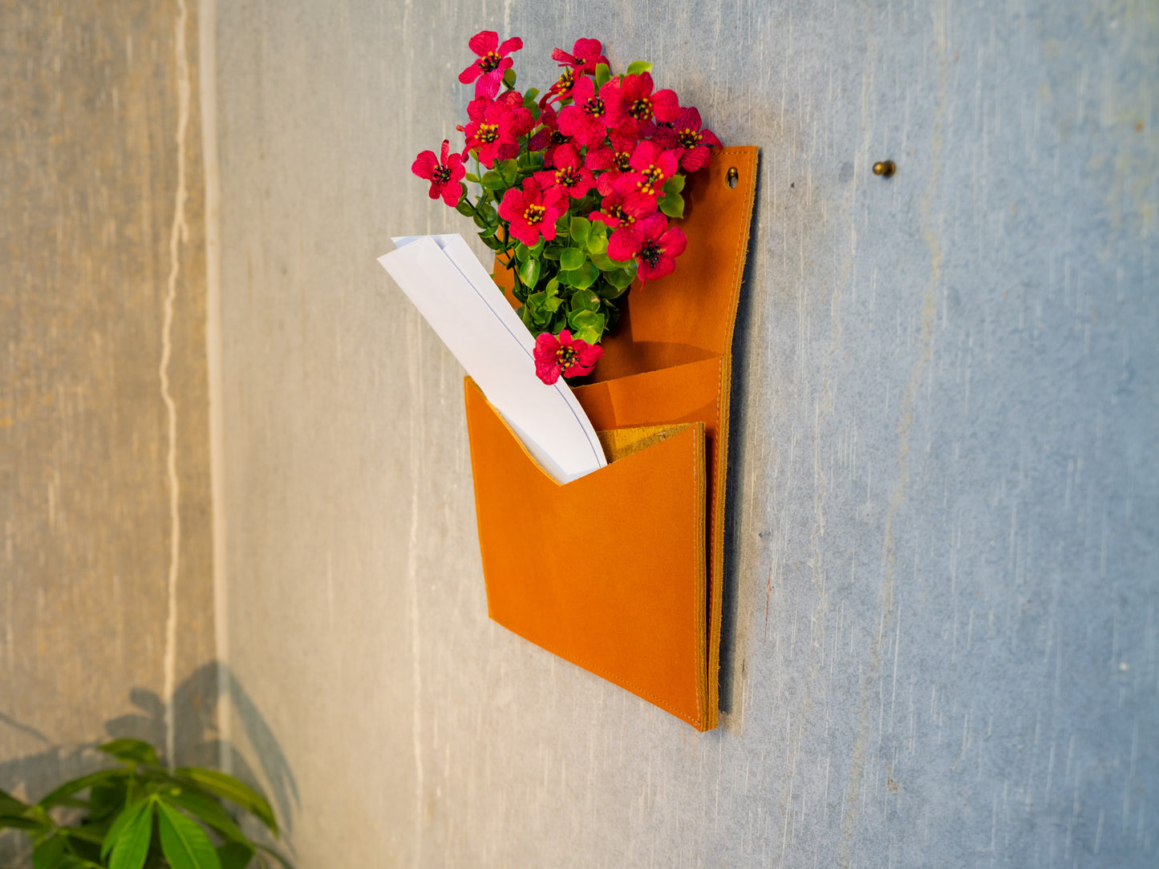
Is the artificial flower bouquet's width under 400 millimetres?
Answer:
Yep
How far into the scene is the leather mail organizer, counting from the camera?
Answer:
Around 508 millimetres
